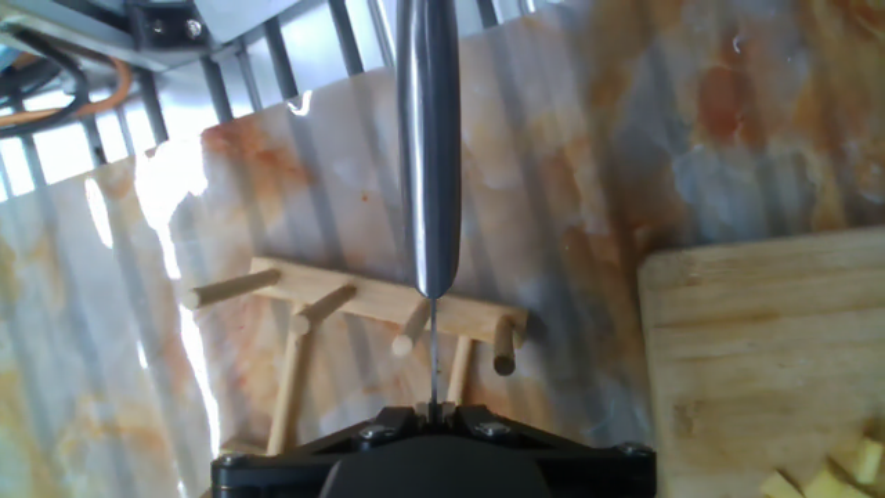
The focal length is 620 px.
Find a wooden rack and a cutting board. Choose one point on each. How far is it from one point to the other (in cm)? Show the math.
Wooden rack: at (369, 298), depth ≈ 35.4 cm
Cutting board: at (764, 311), depth ≈ 32.5 cm
Difference in the image plane ≈ 20.8 cm
Depth difference = 35.4 − 32.5 = 2.9 cm
Straight-line distance = √(difference in the image plane² + depth difference²) = √(20.8² + 2.9²) = 21.0 cm
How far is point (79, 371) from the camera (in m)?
0.38
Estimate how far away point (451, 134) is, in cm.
14.6
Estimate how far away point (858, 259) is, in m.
0.32
